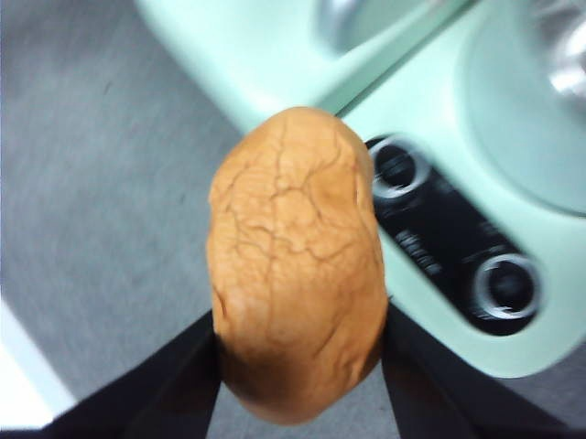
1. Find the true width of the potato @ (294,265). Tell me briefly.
Best guess: 43 mm.
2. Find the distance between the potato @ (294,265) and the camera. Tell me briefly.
97 mm.
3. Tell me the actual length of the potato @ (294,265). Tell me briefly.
Looks like 81 mm.
